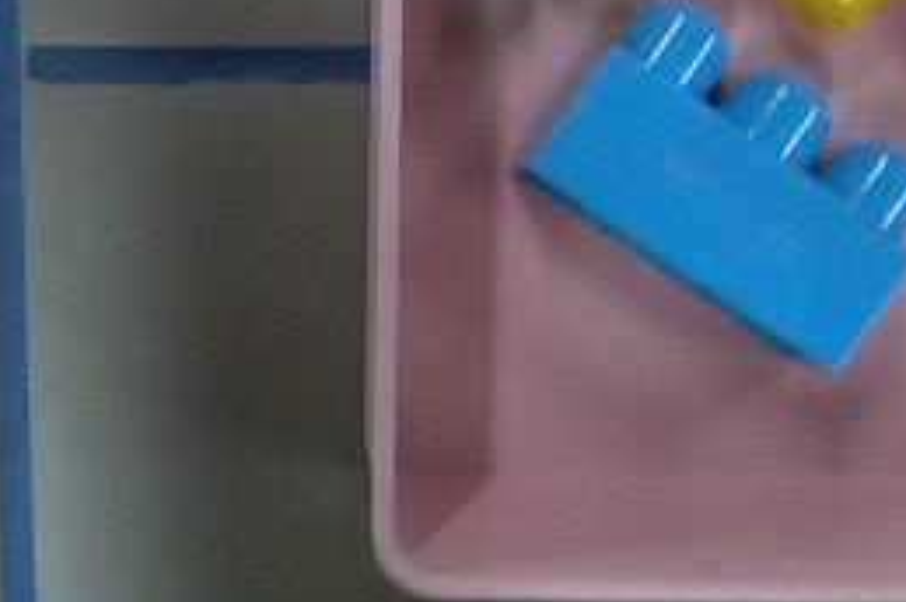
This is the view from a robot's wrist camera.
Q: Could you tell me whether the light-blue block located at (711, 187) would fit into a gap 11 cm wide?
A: yes
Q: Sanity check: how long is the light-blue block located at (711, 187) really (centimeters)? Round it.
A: 10 cm
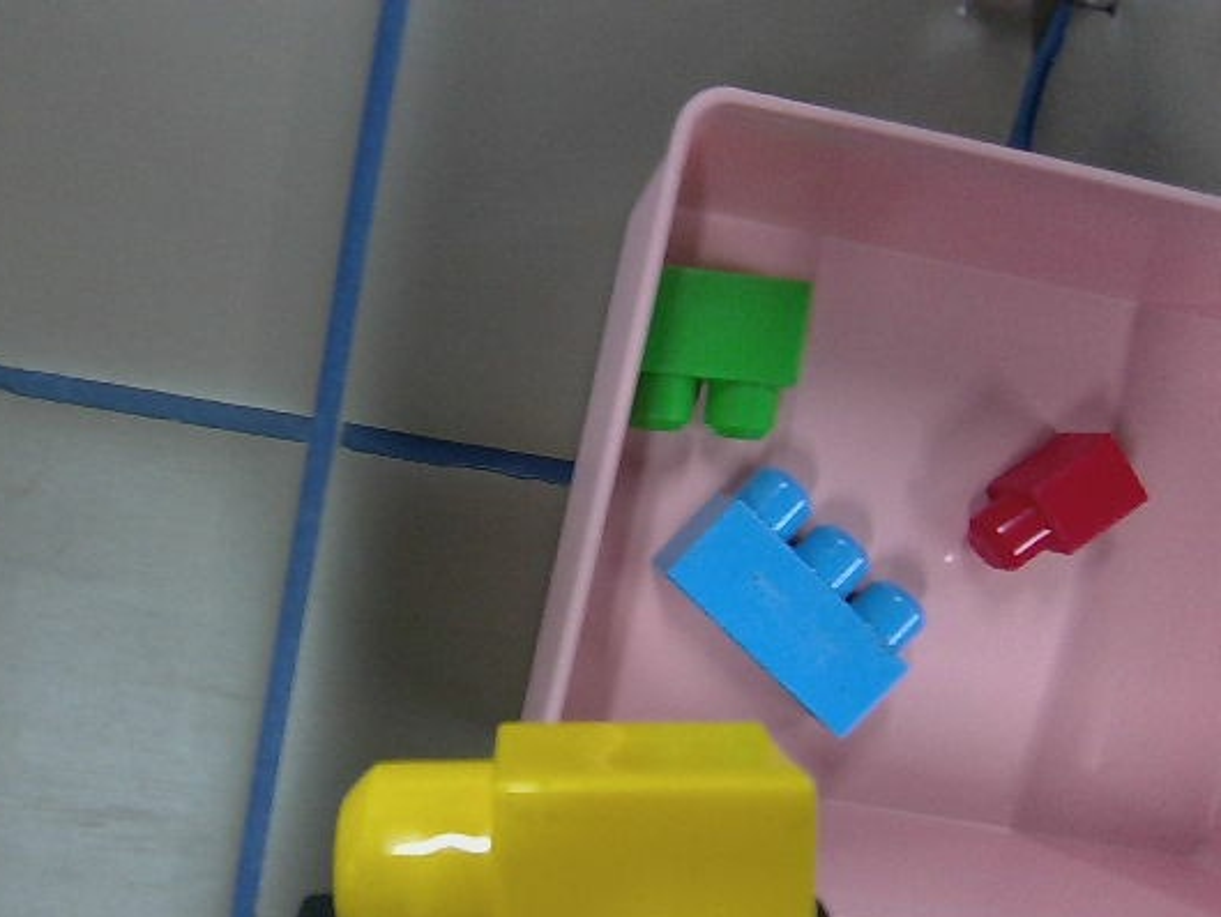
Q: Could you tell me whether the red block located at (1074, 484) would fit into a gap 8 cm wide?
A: yes
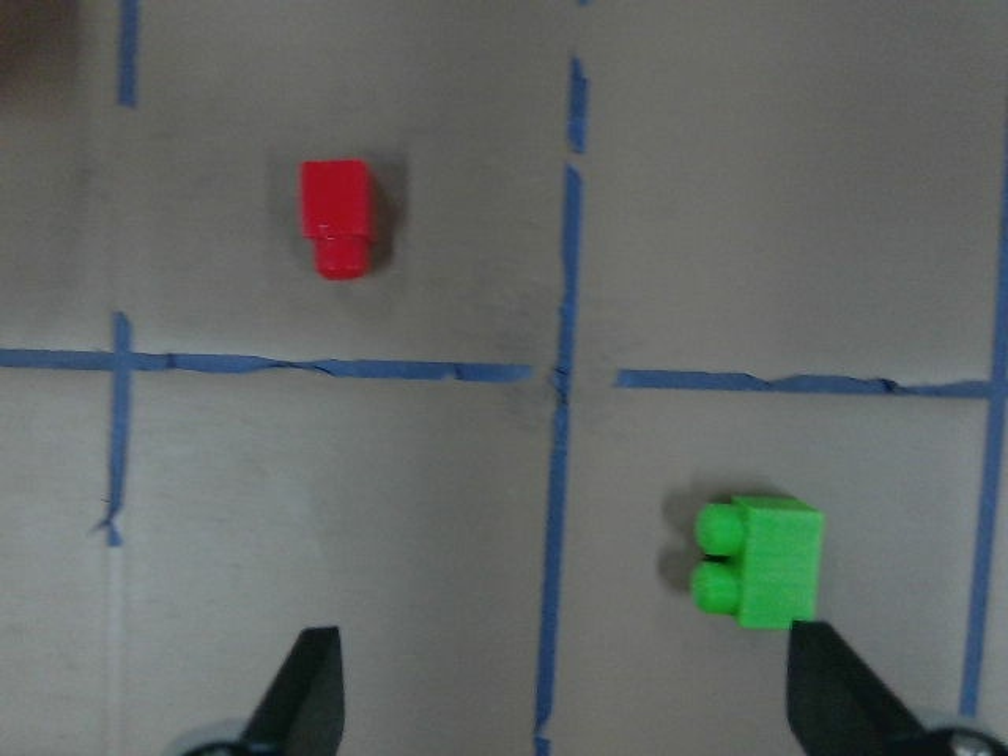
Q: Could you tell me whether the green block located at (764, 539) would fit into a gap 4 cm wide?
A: no
